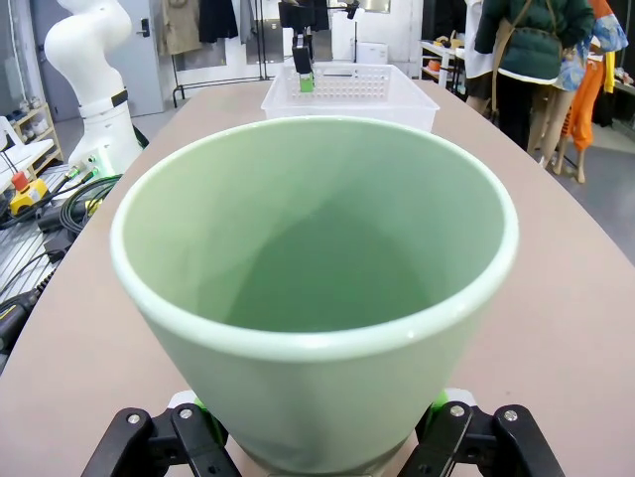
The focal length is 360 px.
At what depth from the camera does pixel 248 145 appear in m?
0.107

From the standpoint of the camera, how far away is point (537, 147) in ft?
6.270

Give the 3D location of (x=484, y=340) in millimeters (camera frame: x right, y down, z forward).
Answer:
(115, 62, 229)

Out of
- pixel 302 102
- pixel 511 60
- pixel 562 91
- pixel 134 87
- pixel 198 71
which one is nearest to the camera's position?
pixel 302 102

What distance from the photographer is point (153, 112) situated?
3373 mm

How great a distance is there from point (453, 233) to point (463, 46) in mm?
3106

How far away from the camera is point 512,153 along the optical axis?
472 millimetres

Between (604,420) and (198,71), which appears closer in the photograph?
(604,420)

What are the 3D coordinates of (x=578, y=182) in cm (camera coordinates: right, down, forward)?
(196.1, -52.6, 219.9)

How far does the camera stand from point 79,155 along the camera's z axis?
0.660m

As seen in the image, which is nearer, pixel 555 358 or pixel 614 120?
pixel 555 358

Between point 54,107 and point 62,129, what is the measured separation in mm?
489

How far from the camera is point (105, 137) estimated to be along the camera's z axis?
0.651 meters

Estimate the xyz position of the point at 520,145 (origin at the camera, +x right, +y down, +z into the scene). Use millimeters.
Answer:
(1051, -556, 1632)

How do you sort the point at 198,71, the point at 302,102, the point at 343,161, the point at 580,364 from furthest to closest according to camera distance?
the point at 198,71, the point at 302,102, the point at 580,364, the point at 343,161

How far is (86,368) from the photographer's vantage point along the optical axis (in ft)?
0.689

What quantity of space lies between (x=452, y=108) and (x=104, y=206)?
618 mm

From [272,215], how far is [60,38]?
2.224ft

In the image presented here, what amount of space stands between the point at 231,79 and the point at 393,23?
1891mm

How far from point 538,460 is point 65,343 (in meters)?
0.297

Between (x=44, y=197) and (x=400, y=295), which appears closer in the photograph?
(x=400, y=295)

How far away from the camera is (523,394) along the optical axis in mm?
194

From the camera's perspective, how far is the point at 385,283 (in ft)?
0.433
